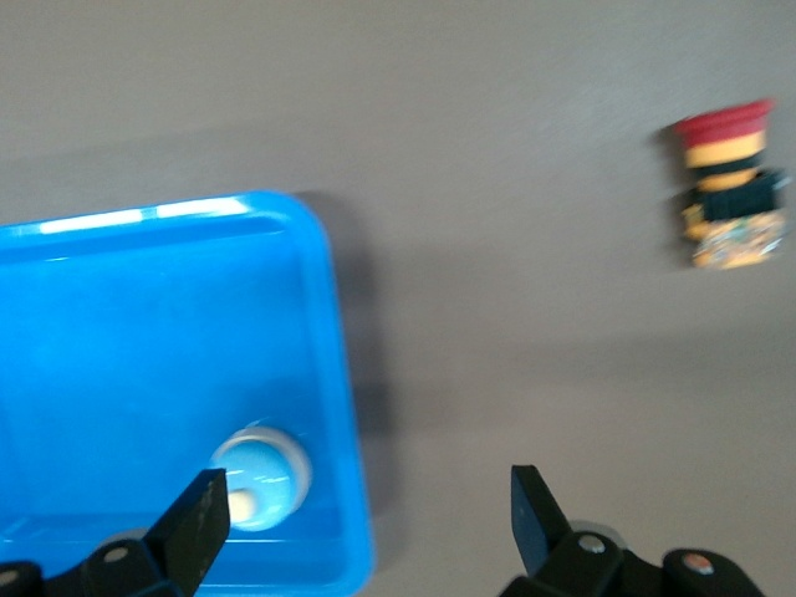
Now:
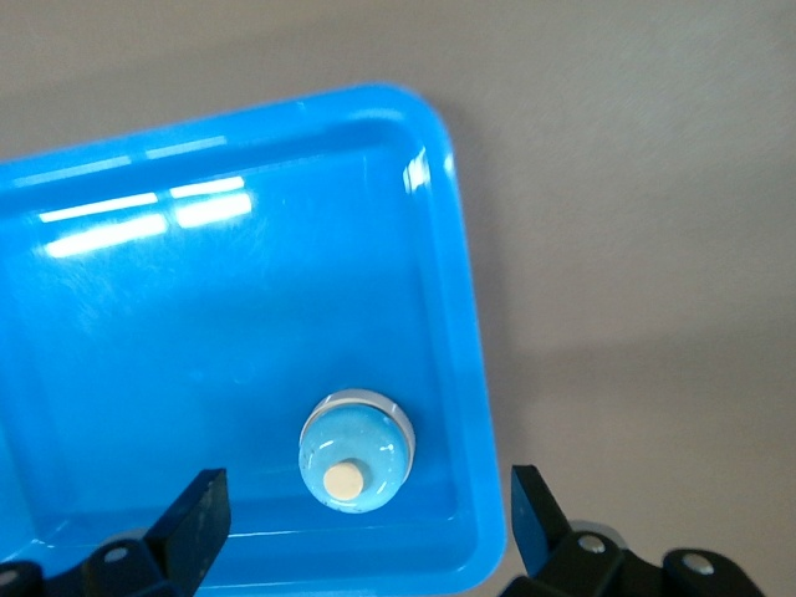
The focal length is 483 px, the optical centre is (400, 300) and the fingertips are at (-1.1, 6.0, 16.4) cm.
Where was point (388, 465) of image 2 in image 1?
[279, 493]
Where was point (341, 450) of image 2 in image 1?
[238, 480]
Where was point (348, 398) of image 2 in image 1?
[251, 435]
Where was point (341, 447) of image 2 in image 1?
[238, 477]
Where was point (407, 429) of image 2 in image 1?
[300, 462]
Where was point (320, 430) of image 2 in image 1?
[226, 461]
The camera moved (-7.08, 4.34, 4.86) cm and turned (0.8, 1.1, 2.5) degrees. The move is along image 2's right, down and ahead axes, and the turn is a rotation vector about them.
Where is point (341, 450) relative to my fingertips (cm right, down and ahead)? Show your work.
In image 1: (238, 480)
Lens distortion: small
Corrected for the turn = (238, 480) rotated by (-0.8, -1.1, -2.5) degrees = (235, 496)
Shift in x = 235 - 341 = -106 px
Pixels from centre = 235 - 400 = -165 px
Depth = (focal length · move right - pixels from centre · move ahead) / shift = (483 · (-7.08) - (-165) · 4.86) / (-106) = (-3419.64 - (-801.9)) / (-106) = -2617.74 / (-106) = 24.7 cm
Right of the camera = (x - centre x) · depth / focal length = (341 - 400) · 24.7 / 483 = -3.0 cm
Down from the camera = (y - centre y) · depth / focal length = (450 - 300) · 24.7 / 483 = 7.7 cm
Offset = (right, down, depth) - fingertips = (-3.0, 7.7, 24.7) - (-1.1, 6.0, 16.4) = (-1.9, 1.7, 8.3) cm
Is that point where the fingertips would close? no
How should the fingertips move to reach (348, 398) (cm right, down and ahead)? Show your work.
In image 1: (251, 435)
Lens distortion: small
Corrected for the turn = (251, 435) rotated by (-0.8, -1.1, -2.5) degrees = (246, 450)
Shift in x = 246 - 348 = -102 px
Pixels from centre = 246 - 400 = -154 px
Depth = (focal length · move right - pixels from centre · move ahead) / shift = (483 · (-7.08) - (-154) · 4.86) / (-102) = (-3419.64 - (-748.44)) / (-102) = -2671.2 / (-102) = 26.2 cm
Right of the camera = (x - centre x) · depth / focal length = (348 - 400) · 26.2 / 483 = -2.8 cm
Down from the camera = (y - centre y) · depth / focal length = (398 - 300) · 26.2 / 483 = 5.3 cm
Offset = (right, down, depth) - fingertips = (-2.8, 5.3, 26.2) - (-1.1, 6.0, 16.4) = (-1.7, -0.7, 9.8) cm
Is that point where the fingertips would close? no
